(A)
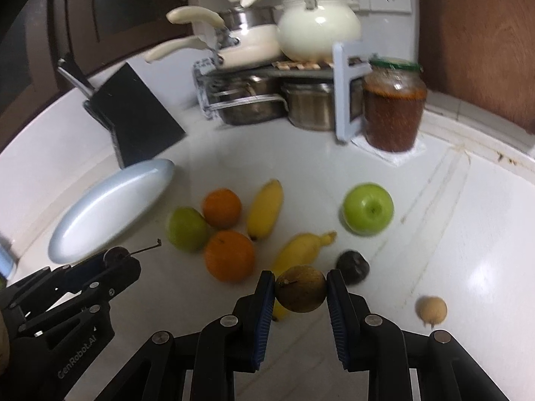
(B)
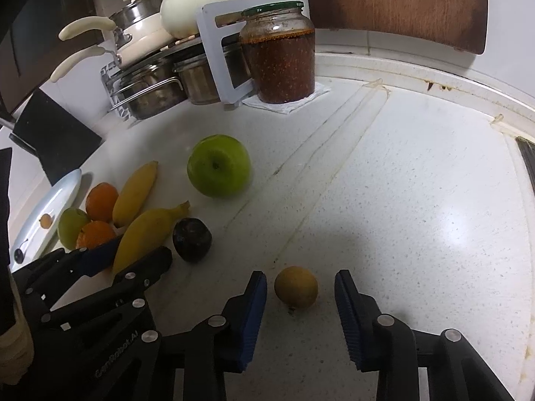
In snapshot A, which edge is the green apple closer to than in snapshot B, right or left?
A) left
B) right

B)

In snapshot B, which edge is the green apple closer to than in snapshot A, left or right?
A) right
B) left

B)

